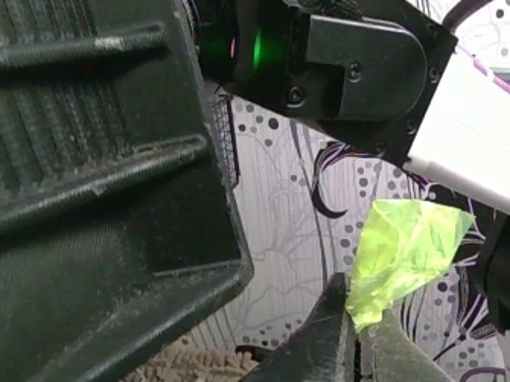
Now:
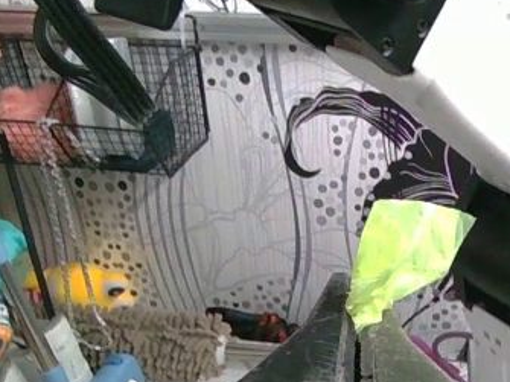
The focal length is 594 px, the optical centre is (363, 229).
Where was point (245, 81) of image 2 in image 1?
[274, 126]
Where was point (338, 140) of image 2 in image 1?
[364, 182]
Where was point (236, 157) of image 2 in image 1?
[265, 199]
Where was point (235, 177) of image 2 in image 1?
[264, 218]
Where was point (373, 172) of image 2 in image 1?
hidden
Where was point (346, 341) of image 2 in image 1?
on the gripper
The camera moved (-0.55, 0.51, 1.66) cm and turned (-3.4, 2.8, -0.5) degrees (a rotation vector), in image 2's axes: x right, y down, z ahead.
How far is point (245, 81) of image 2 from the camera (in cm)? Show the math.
In image 1: (274, 126)
Lens distortion: small
Corrected for the turn = (274, 126) rotated by (3.4, -2.8, 0.5) degrees = (244, 87)
Disparity in y = 87 − 81 = 6 px, too small to triangulate
Estimated depth ≈ 76.9 cm
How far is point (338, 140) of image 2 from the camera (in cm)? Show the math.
In image 1: (364, 182)
Lens distortion: small
Corrected for the turn = (364, 182) rotated by (3.4, -2.8, 0.5) degrees = (335, 146)
Disparity in y = 146 − 140 = 6 px, too small to triangulate
Estimated depth ≈ 79.2 cm
